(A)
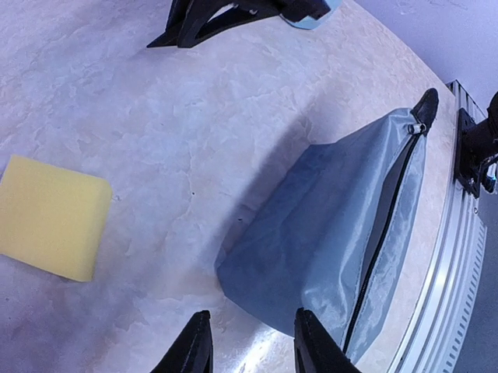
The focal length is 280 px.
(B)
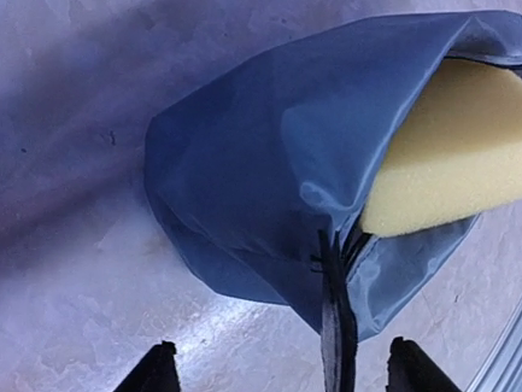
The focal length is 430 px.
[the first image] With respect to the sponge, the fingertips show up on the right side of the frame.
